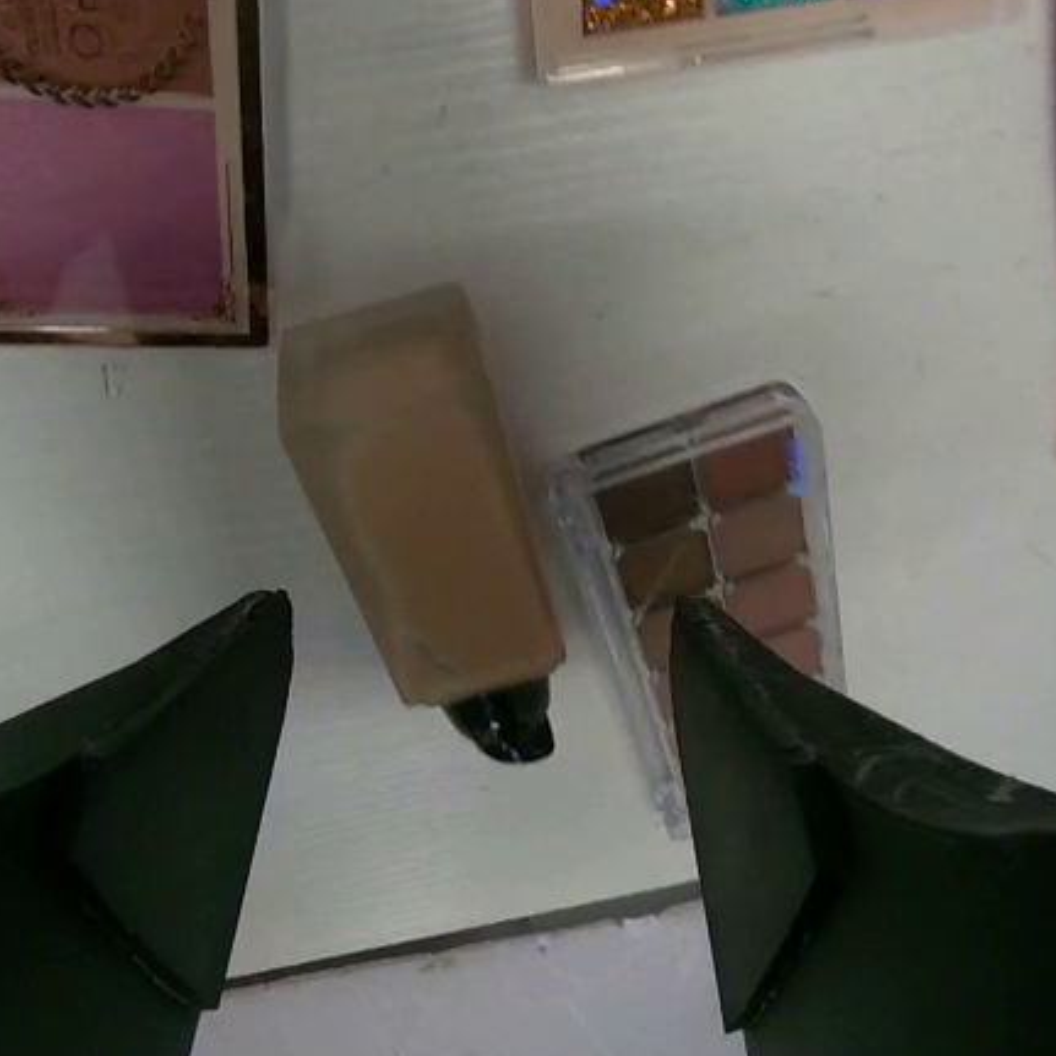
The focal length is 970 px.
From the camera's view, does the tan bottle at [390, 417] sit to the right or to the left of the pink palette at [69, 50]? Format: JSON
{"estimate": "right"}
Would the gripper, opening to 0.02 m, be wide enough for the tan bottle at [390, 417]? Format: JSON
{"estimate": false}
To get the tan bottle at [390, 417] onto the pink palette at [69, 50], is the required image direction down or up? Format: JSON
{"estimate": "up"}
